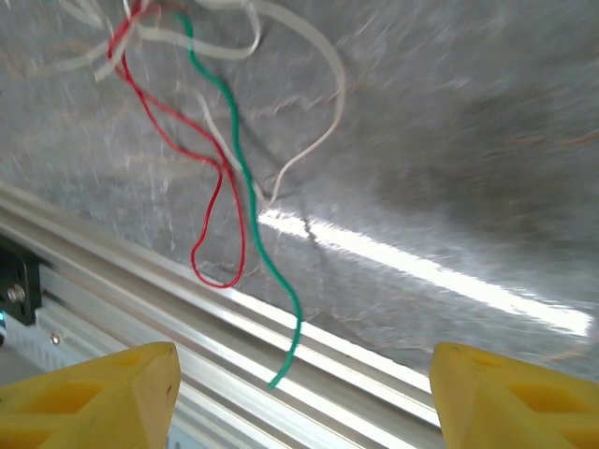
1. The spot at pixel (537, 143) is how far from the camera, in millimeters?
126 millimetres
2. Guess how far the spot at pixel (222, 401) is from the lens. I need it in millimeters.
232 millimetres
3. which is nearer, the spot at pixel (447, 325) or the spot at pixel (184, 97)
the spot at pixel (447, 325)
4. What's the camera's distance to the spot at pixel (485, 249), in millimeters?
141 millimetres
